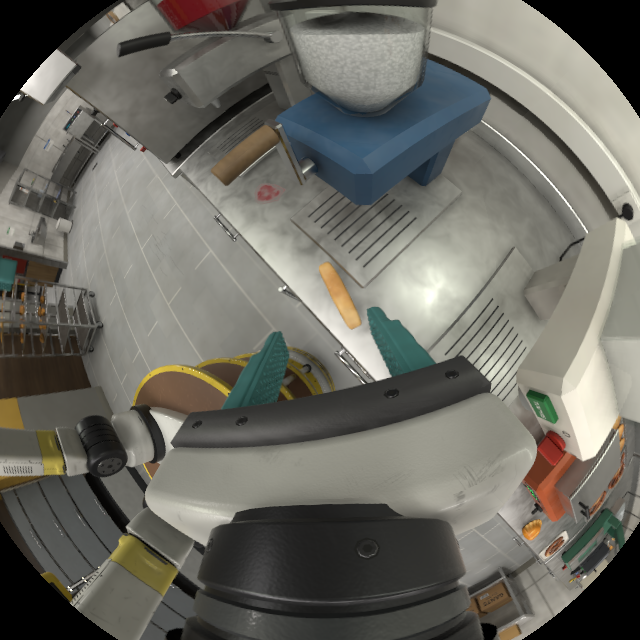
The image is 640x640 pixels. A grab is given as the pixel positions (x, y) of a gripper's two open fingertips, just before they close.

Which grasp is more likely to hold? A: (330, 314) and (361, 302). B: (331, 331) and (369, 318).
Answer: A

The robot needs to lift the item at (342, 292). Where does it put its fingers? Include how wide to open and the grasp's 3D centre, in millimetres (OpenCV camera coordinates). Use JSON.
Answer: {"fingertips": [[328, 301], [353, 289]], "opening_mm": 55, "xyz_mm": [40, -47, 435]}

